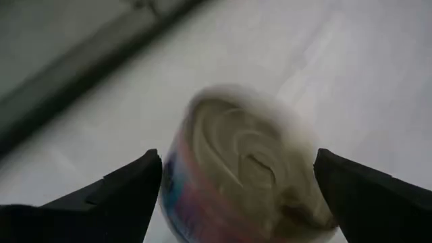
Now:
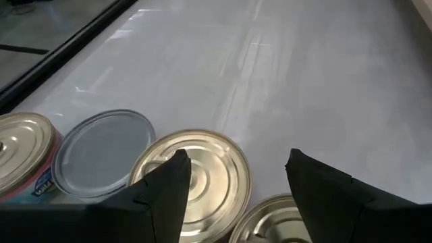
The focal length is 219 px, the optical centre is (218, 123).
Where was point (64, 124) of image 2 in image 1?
hidden
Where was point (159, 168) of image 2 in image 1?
on the gripper
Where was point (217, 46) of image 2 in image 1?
[360, 109]
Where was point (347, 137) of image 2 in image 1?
out of view
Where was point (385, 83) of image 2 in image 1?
out of view
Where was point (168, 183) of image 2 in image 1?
on the gripper
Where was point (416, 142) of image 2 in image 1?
out of view
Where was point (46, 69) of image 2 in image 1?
[87, 75]
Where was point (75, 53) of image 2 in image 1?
[133, 52]
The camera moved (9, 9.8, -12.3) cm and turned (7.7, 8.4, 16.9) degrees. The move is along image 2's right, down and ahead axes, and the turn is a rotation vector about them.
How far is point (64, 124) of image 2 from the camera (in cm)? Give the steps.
In image 1: hidden, so can't triangulate
Estimated depth ≈ 24.8 cm
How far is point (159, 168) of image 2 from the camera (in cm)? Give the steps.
In image 1: it moves with the camera, so can't triangulate
Estimated depth ≈ 8.3 cm
